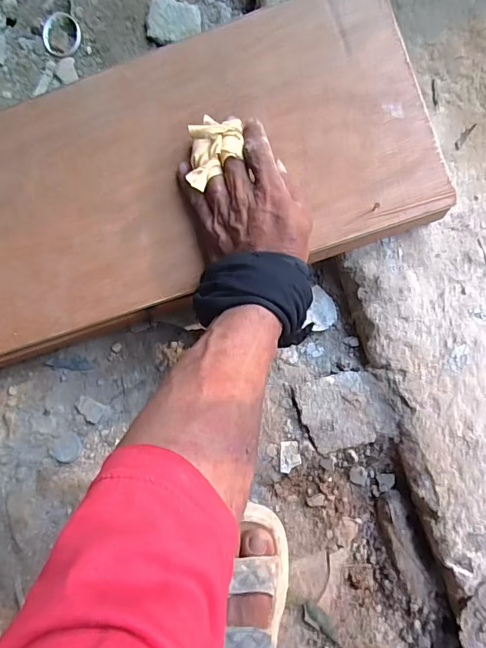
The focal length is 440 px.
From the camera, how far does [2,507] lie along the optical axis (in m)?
0.500

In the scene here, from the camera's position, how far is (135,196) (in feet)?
1.450

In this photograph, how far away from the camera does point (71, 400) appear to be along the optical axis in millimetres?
513

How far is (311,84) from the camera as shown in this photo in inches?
16.86

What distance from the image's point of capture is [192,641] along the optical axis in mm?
183

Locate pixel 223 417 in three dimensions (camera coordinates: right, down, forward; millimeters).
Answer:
(-12, 56, 261)

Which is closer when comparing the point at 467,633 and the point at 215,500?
the point at 215,500

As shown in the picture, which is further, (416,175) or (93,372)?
(93,372)

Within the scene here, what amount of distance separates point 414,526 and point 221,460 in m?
0.319

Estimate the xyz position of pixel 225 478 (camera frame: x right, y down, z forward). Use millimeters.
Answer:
(-10, 87, 245)

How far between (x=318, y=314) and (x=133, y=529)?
0.342m

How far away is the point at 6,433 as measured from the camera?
1.684ft

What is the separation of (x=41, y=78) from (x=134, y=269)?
0.359 meters

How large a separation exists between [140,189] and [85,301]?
126 mm

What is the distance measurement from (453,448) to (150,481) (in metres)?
0.340

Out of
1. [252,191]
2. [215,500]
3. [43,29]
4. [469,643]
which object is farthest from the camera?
[43,29]

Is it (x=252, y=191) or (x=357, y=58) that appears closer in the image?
(x=252, y=191)

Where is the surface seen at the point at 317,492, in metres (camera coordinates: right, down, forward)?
(0.080, 0.182, 0.472)

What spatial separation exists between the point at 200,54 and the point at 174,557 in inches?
17.76

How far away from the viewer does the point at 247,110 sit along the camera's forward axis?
428 millimetres

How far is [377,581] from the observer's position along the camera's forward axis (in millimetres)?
463

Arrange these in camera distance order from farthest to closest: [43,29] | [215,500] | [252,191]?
[43,29], [252,191], [215,500]

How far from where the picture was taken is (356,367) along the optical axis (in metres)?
0.477
